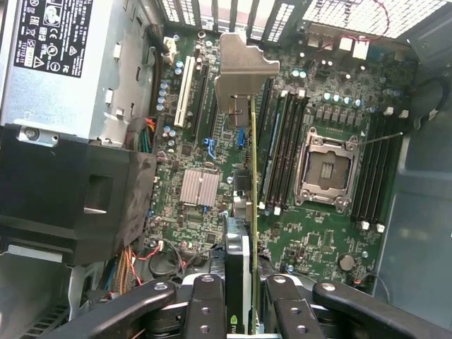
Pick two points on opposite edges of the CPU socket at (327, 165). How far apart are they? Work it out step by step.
Real span ≈ 8.4 cm
Endpoints: (321, 202), (332, 138)
Span in pixels = √((332 - 321)² + (202 - 138)²) = 65 px
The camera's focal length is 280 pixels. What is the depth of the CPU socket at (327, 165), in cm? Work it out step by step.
Depth = focal length × real span / span in pixels = 280 × 8.4 / 65 = 36.2 cm
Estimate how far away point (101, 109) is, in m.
0.223
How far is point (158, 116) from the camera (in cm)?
33.6
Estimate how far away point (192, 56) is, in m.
0.350
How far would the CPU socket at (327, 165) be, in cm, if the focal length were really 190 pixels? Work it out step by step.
Depth = focal length × real span / span in pixels = 190 × 8.4 / 65 = 24.6 cm
